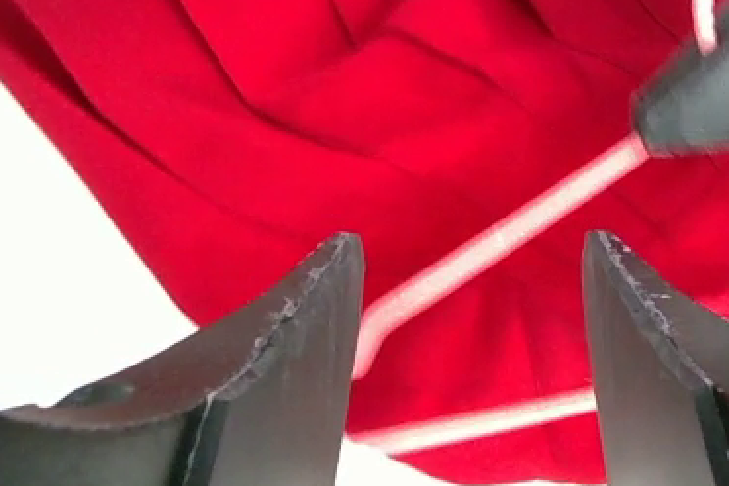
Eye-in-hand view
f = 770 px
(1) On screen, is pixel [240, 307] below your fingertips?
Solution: Yes.
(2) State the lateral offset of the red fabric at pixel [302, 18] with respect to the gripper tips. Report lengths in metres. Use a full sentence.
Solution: I need to move sideways to line up with the red fabric at pixel [302, 18], and the move is 0.081 metres to the left.
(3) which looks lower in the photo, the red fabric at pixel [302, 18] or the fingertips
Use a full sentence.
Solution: The fingertips are lower in the photo.
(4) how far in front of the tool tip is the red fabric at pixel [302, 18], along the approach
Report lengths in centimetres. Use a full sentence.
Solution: Projected onto the approach axis, the distance from the fingertips to the red fabric at pixel [302, 18] comes to 20.0 centimetres.
